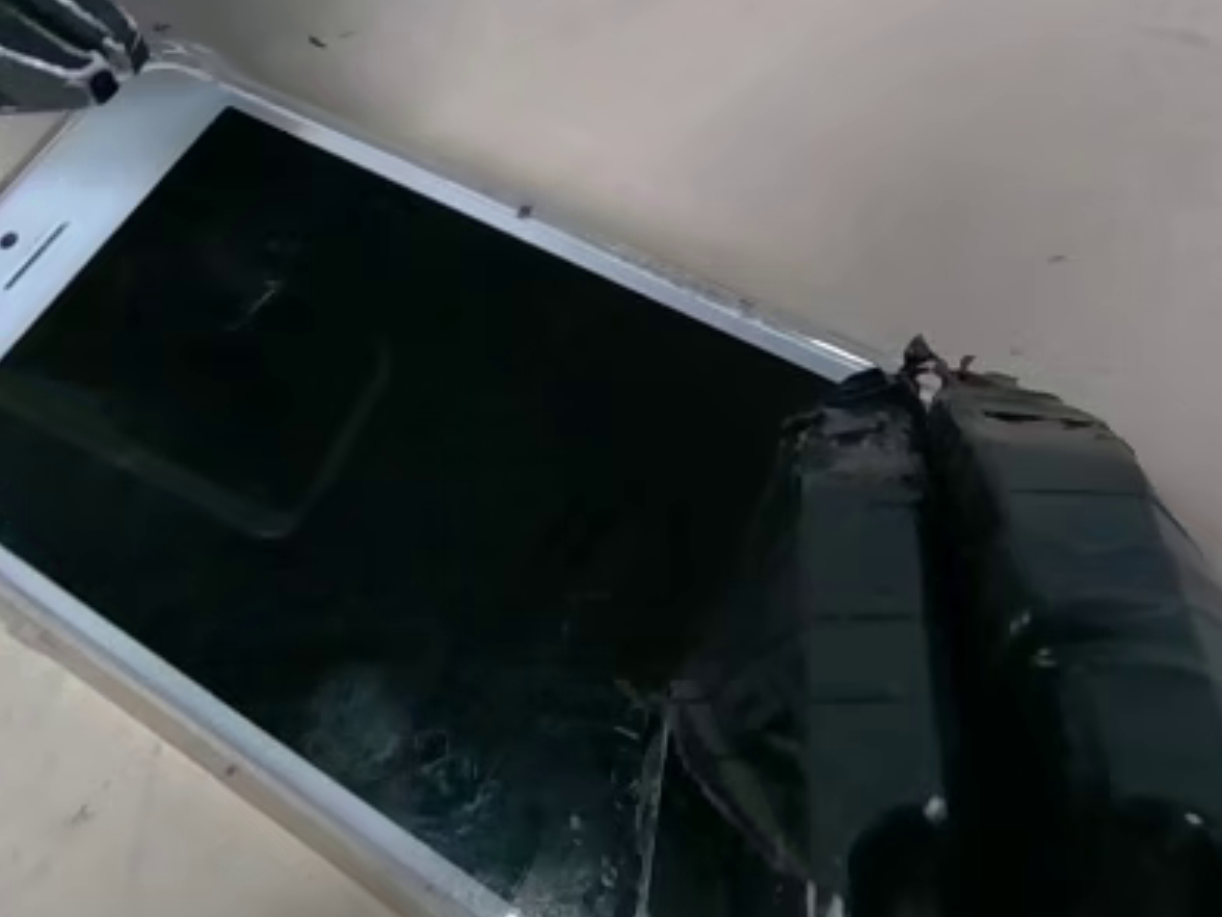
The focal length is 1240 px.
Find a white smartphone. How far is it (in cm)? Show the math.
Pixel: (356, 463)
Opposite edges: (203, 759), (454, 185)
Apparent span = sqrt((454 - 203)^2 + (759 - 185)^2) = 626 px
Real span ≈ 5.5 cm
Depth = focal length * real span / apparent span = 1240 * 5.5 / 626 = 10.9 cm
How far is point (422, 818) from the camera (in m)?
0.090
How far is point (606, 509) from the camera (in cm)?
10.0
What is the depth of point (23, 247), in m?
0.123
